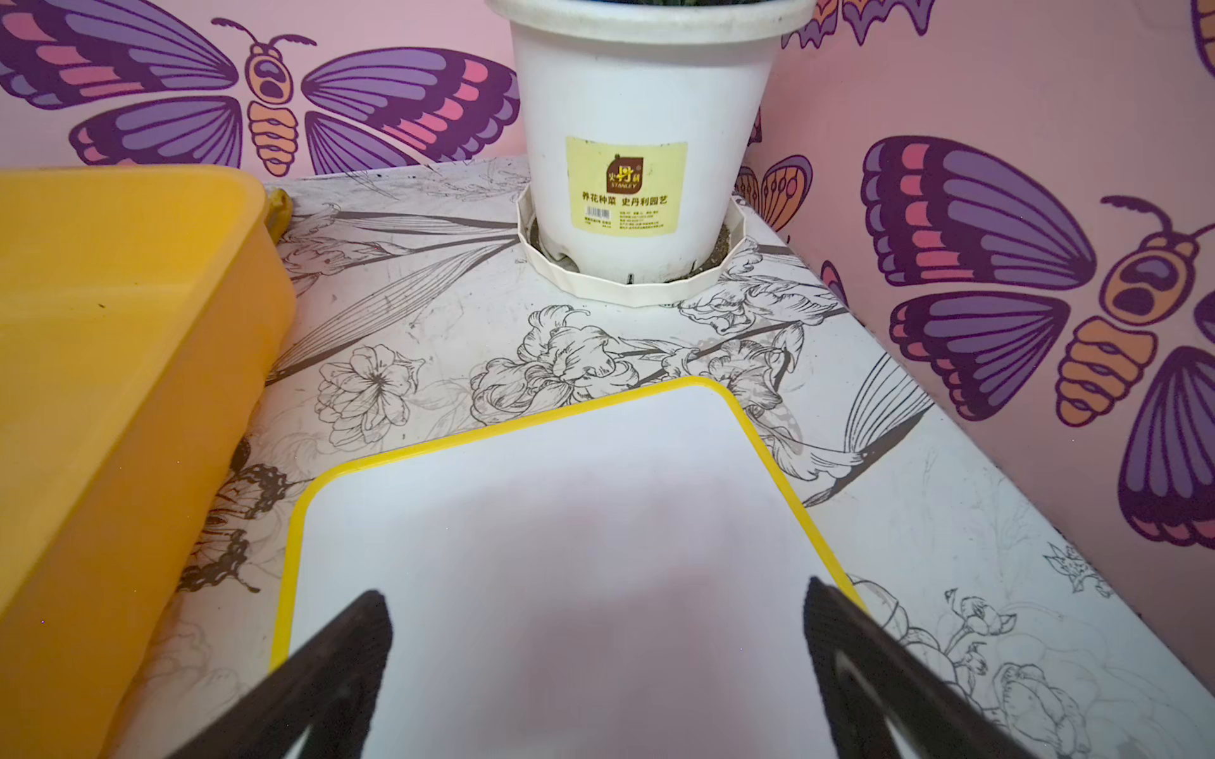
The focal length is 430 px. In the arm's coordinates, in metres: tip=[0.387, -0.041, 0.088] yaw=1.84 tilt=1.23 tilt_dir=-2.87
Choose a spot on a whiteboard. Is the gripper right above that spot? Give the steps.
Whiteboard: at (588, 557)
Going straight down, the gripper lands at: (598, 687)
Offset right in the image ≈ -0.004 m
Offset up in the image ≈ 0.042 m
Image right, in the arm's axes = (cos(yaw), sin(yaw)) = (cos(1.84), sin(1.84)) = (-0.266, 0.964)
Image up, in the arm's axes = (-sin(yaw), cos(yaw)) = (-0.964, -0.266)
Move = offset right × image right + offset up × image up = -0.004 × (-0.266, 0.964) + 0.042 × (-0.964, -0.266) = (-0.039, -0.015) m
Goal = tip + move = (0.387, -0.041) + (-0.039, -0.015) = (0.348, -0.056) m
Distance to move = √((-0.039)² + (-0.015)²) = 0.042 m
Lined up (within 0.02 m)? 0.042 ≥ 0.02, so no
